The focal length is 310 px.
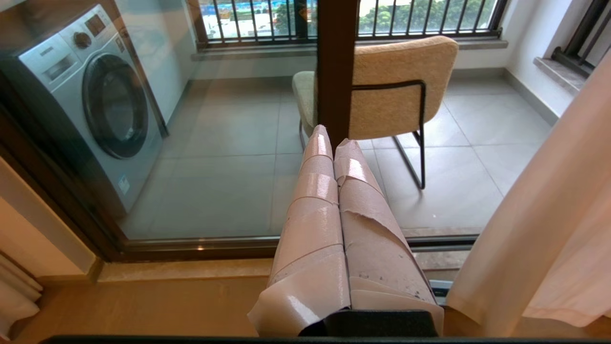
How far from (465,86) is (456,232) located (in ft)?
4.649

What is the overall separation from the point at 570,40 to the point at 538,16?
0.278 meters

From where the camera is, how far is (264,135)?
36.47 inches

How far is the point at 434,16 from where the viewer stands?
225.5 cm

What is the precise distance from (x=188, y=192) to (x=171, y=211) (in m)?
0.146

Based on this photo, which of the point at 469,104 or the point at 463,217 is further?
the point at 469,104

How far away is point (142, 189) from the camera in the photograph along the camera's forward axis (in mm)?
1094

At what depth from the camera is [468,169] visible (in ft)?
5.759

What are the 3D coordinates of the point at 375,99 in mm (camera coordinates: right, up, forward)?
(278, 308, 1222)

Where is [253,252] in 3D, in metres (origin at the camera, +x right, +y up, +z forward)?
(-0.228, -0.325, 1.336)

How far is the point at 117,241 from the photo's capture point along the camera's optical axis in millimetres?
1282

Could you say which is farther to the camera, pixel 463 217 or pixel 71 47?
pixel 463 217

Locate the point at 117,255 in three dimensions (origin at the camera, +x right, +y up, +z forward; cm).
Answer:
(-81.6, -33.8, 131.6)

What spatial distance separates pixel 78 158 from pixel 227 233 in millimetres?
589

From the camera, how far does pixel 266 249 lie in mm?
1325

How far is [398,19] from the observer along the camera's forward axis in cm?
227.3

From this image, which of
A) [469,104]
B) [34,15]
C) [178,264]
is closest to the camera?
[34,15]

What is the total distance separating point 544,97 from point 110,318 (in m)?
2.750

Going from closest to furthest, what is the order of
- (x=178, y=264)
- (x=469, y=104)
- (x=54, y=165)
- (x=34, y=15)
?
(x=34, y=15), (x=54, y=165), (x=178, y=264), (x=469, y=104)

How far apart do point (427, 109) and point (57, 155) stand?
1371 mm

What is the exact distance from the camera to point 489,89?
231.1 centimetres

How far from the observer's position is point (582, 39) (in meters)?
1.877

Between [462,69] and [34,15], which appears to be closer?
[34,15]
